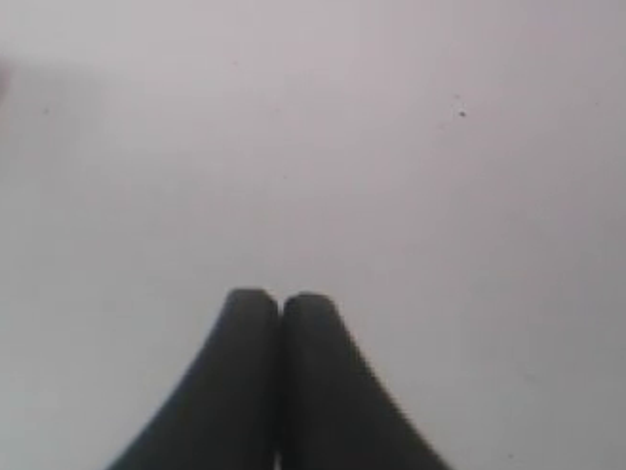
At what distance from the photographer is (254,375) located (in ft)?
0.316

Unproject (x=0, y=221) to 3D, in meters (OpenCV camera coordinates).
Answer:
(-0.112, -0.005, 0.338)

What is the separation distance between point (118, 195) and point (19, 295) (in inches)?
2.22

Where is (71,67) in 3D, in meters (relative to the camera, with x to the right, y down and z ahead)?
(-0.107, -0.074, 0.408)

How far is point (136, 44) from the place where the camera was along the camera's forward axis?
1.391ft

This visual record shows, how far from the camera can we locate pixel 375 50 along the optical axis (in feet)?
1.413

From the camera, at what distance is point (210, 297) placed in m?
0.318

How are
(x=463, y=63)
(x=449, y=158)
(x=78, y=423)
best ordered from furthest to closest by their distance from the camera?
(x=463, y=63), (x=449, y=158), (x=78, y=423)

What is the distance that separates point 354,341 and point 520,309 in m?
0.059

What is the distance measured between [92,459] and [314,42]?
230 millimetres

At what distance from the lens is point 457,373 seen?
0.302 metres

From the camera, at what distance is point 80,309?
1.019 ft

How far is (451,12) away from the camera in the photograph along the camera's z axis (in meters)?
0.460

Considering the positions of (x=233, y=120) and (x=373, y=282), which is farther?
(x=233, y=120)

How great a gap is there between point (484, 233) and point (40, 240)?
0.159 m

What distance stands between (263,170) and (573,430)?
5.78 inches

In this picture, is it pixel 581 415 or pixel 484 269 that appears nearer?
pixel 581 415

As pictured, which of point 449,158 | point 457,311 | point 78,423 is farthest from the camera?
point 449,158

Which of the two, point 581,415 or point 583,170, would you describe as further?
point 583,170

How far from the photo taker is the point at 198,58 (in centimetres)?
41.9

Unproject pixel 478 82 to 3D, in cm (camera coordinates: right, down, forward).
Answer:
(7.4, -6.8, 41.6)

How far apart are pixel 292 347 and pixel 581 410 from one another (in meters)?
0.213

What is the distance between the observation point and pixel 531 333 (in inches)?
12.42
